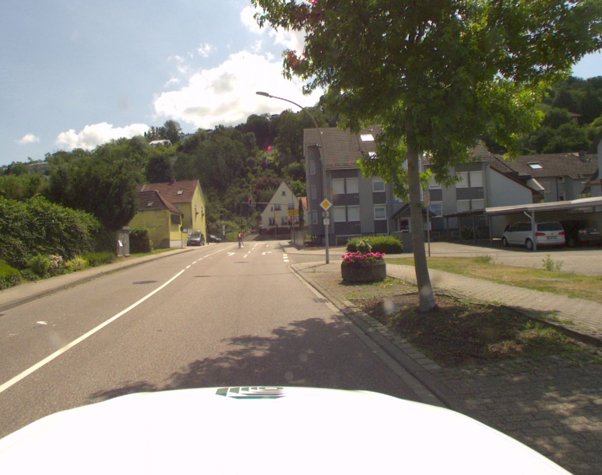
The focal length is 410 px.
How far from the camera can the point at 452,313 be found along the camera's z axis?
6781 mm

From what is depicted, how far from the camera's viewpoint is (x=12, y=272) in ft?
40.6

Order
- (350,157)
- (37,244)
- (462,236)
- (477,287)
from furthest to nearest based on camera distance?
(350,157) → (462,236) → (37,244) → (477,287)

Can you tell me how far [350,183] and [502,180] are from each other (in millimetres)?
14802

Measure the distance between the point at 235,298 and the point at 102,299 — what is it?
3.51 meters

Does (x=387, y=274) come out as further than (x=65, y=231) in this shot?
No

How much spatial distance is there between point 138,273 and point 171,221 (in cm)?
3123

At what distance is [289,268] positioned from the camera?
17.8 metres

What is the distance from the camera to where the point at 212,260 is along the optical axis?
77.5ft

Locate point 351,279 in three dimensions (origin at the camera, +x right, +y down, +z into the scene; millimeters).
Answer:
(1253, 1115, 11482)

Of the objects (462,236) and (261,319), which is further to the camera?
(462,236)

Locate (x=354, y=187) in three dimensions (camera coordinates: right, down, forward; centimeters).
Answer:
(476, -475, 4053)

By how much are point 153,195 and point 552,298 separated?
1885 inches

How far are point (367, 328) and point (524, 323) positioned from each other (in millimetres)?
2027

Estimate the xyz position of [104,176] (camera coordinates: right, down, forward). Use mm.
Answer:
(-12670, -3901, 24974)

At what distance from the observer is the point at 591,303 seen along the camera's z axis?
23.9ft

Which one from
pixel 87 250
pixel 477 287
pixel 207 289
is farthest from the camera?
pixel 87 250

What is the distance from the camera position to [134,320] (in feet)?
23.3

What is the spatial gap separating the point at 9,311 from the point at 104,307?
7.46ft

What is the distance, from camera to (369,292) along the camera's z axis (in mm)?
10004

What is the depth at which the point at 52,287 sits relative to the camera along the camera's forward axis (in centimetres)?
1236

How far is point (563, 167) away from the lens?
58.7 meters

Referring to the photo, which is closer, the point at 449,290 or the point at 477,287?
the point at 449,290
